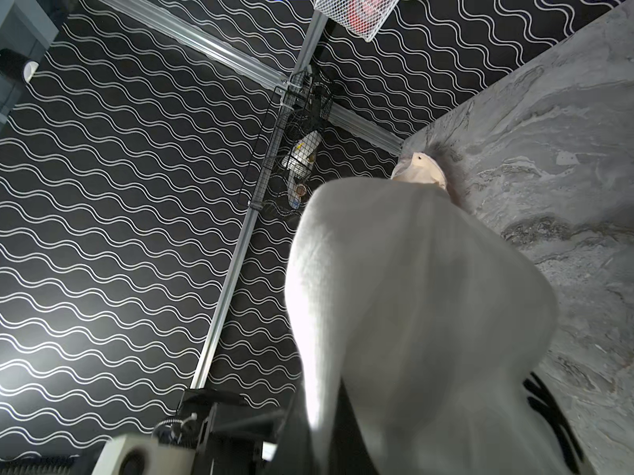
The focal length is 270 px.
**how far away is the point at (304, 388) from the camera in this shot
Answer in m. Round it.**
0.08

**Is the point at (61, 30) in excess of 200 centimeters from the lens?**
No.

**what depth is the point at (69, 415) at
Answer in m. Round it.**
0.62

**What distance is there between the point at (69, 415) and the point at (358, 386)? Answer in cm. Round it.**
84

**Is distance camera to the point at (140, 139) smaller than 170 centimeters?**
Yes.

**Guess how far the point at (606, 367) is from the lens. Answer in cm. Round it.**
29

